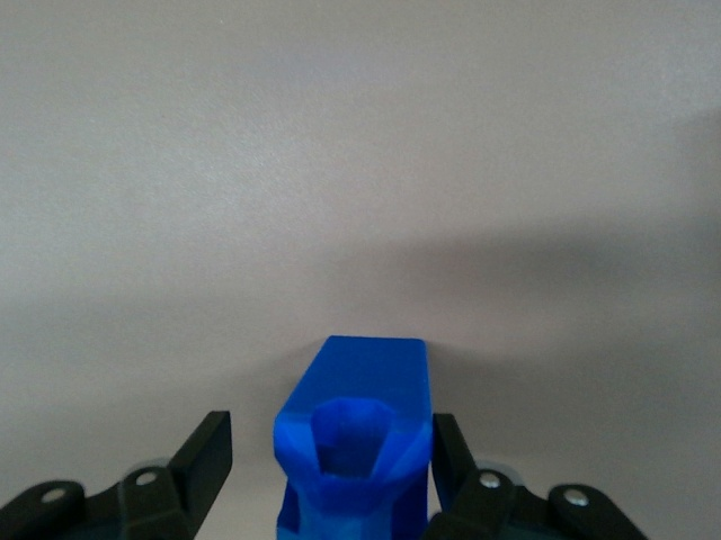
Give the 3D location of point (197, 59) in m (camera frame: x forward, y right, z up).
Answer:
(0.190, -0.074, 0.094)

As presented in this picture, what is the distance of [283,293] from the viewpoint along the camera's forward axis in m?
0.201

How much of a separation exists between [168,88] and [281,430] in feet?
0.523

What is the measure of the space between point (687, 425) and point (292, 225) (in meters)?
0.196

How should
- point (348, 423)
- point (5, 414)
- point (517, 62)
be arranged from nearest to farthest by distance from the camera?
point (348, 423) < point (517, 62) < point (5, 414)

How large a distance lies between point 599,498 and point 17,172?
0.869 feet

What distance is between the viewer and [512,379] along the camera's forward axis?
0.639 feet

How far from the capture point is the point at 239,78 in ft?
0.622

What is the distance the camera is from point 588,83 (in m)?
0.175

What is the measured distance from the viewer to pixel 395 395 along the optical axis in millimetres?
133

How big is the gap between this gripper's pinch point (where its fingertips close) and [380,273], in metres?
0.067

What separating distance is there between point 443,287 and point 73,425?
0.201 meters

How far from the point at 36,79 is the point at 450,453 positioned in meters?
0.238

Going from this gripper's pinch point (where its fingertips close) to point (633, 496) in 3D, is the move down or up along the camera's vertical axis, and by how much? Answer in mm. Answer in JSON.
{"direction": "down", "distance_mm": 50}

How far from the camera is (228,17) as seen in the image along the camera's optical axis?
0.612ft

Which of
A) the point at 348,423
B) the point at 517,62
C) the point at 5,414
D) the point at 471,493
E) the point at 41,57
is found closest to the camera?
the point at 471,493

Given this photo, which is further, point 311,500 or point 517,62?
point 517,62

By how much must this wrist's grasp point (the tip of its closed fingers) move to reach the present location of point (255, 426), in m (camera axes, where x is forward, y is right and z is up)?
(0.057, -0.044, -0.023)

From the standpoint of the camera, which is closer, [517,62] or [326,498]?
[326,498]

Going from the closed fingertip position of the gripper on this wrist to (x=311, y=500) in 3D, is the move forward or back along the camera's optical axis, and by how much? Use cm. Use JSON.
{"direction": "back", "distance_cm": 4.3}

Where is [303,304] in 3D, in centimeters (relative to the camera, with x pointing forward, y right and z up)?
(20.0, -2.9, -1.6)

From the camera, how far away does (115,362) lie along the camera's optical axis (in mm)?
215

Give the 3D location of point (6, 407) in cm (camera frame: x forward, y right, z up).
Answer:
(22.5, -18.8, -7.2)

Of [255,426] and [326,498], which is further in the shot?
[255,426]

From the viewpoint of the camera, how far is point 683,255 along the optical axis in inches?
7.08

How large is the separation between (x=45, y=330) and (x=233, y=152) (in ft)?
0.438

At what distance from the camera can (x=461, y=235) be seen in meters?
0.189
